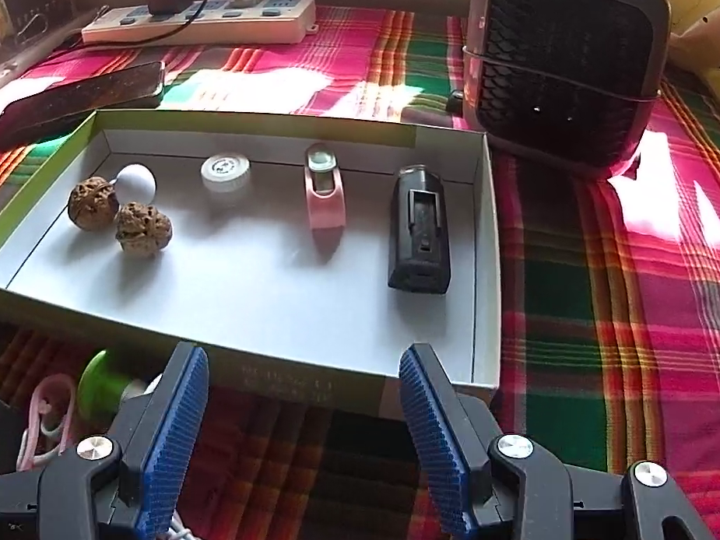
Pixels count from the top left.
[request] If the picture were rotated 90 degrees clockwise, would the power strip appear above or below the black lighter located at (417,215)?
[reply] above
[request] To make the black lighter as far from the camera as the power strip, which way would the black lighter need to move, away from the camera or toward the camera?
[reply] away from the camera
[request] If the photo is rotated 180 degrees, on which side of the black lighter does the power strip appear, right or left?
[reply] right
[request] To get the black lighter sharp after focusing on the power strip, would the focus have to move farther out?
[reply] no
